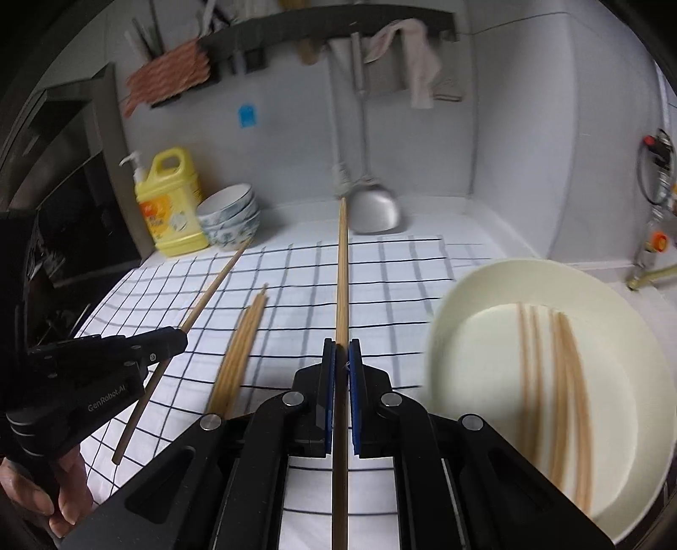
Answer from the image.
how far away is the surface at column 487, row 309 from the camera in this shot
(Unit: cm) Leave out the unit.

24.9

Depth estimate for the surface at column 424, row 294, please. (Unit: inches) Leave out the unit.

12.4

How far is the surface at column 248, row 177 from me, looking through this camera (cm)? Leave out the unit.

46.4

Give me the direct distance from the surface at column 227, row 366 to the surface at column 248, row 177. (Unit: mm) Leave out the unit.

379

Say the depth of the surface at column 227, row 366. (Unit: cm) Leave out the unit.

25.3

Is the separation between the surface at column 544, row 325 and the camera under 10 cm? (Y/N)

N.

